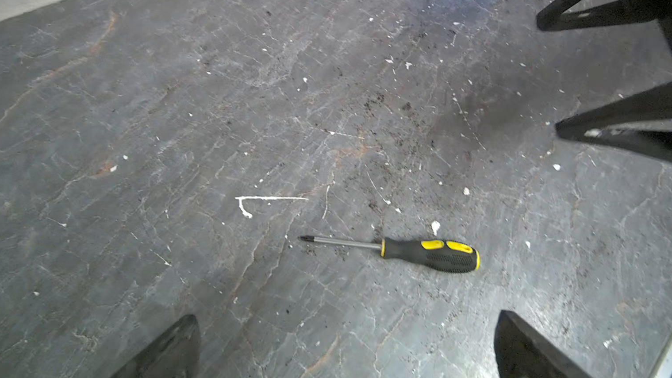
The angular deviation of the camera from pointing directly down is 24°.
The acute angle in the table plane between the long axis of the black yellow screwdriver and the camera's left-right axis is 10°.
